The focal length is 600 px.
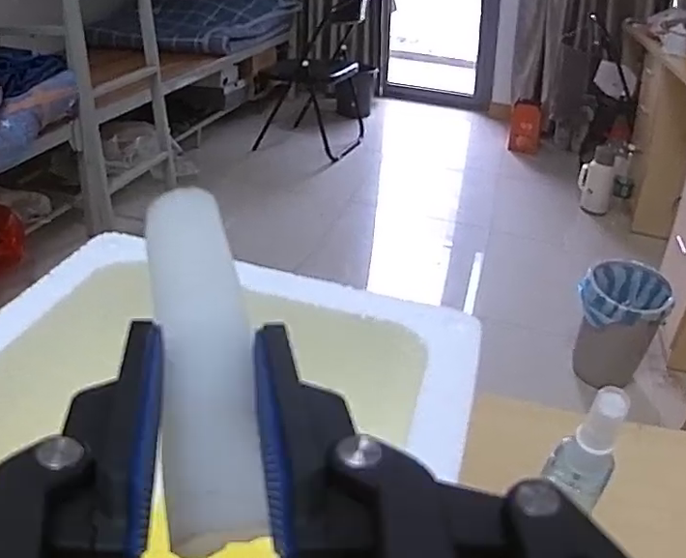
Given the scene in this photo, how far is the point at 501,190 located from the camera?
8.416 feet

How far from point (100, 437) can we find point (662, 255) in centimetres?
245.6

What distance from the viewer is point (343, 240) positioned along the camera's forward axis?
6.915ft

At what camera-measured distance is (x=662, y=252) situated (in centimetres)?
216.7

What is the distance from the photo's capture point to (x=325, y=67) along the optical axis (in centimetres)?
269.4

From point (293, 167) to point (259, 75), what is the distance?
0.803m

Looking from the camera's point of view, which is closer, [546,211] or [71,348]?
[71,348]

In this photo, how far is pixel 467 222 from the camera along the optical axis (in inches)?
90.65

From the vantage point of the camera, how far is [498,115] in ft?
11.356

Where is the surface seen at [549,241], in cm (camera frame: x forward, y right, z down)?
(222.1, 81.2, -12.1)

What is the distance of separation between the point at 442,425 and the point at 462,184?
8.220ft

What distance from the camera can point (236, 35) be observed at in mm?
2739

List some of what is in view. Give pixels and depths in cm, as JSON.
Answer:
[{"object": "white foam roll", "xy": [202, 352], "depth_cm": 12.2}, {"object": "small spray bottle", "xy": [584, 449], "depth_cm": 25.2}, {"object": "white styrofoam box", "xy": [439, 333], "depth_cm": 22.7}]

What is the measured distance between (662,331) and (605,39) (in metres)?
1.608

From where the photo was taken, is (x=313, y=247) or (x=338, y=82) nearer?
(x=313, y=247)

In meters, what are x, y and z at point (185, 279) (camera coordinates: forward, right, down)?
(0.141, -0.038, 0.000)

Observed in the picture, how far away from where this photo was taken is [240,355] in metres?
0.125
